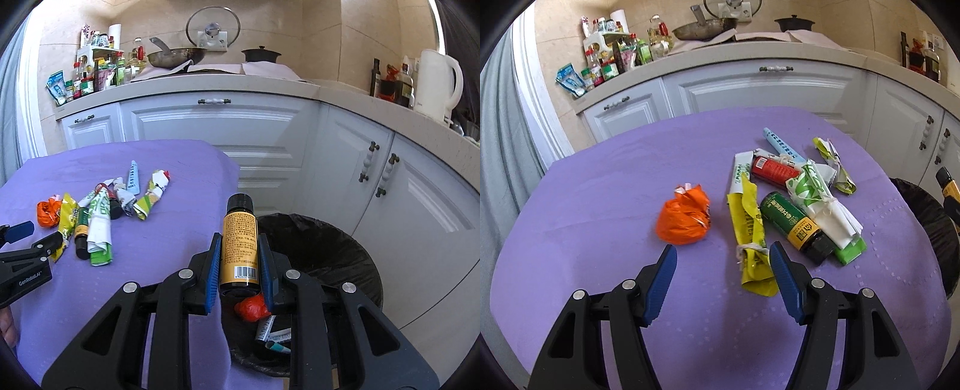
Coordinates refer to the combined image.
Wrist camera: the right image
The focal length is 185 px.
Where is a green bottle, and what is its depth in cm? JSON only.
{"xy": [795, 225], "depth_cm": 12.7}
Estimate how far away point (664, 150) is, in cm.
28.8
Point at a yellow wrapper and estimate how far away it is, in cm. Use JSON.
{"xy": [750, 236], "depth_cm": 13.0}
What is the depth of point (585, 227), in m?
0.190
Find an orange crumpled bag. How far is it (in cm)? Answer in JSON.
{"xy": [683, 218], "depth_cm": 13.2}
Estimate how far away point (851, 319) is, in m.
0.053
